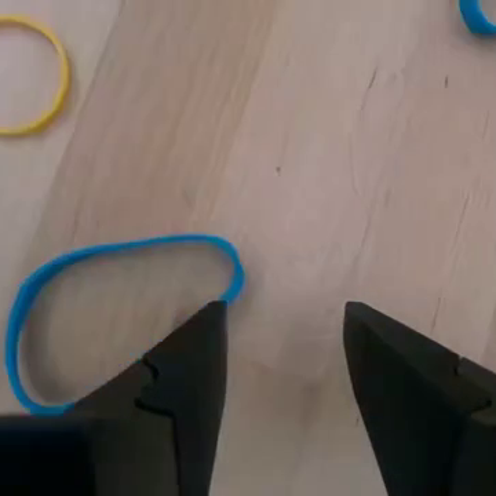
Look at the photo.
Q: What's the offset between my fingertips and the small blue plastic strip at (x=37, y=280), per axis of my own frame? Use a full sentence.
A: I can touch the small blue plastic strip at (x=37, y=280) with my fingertips by moving 2.7 inches to the left, 0.1 inches up and 0.7 inches forward.
